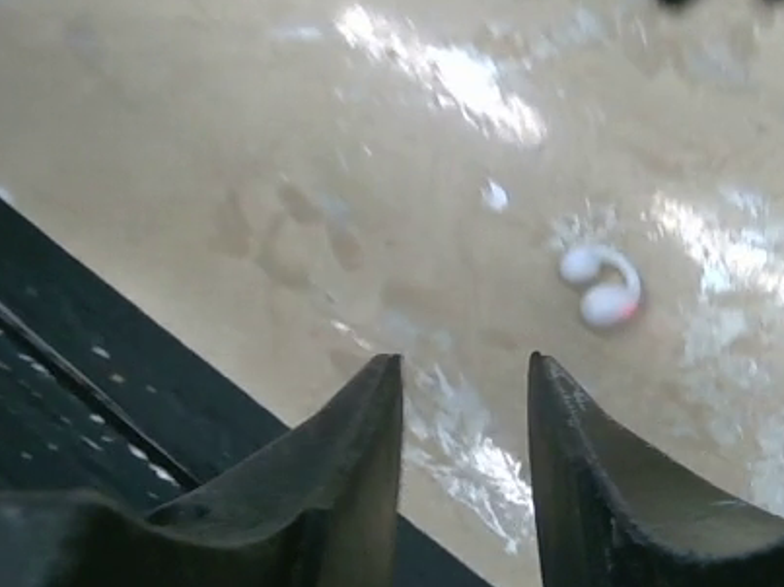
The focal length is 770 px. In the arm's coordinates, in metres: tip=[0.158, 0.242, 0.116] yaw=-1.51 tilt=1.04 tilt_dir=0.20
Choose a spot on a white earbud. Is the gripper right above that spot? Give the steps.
White earbud: pixel (605, 288)
Where the gripper would land: (541, 380)
Error right in the image ≈ 0.022 m
Error up in the image ≈ 0.029 m
Image right, in the arm's axes = (cos(yaw), sin(yaw)) = (cos(-1.51), sin(-1.51)) = (0.061, -0.998)
Image up, in the arm's axes = (-sin(yaw), cos(yaw)) = (0.998, 0.061)
Move = error right × image right + error up × image up = 0.022 × (0.061, -0.998) + 0.029 × (0.998, 0.061) = (0.030, -0.020) m
Target = tip + move = (0.158, 0.242) + (0.030, -0.020) = (0.188, 0.222) m
Length of the move = √(0.030² + (-0.020)²) = 0.036 m
Lined up (within 0.02 m)? 0.036 ≥ 0.02, so no
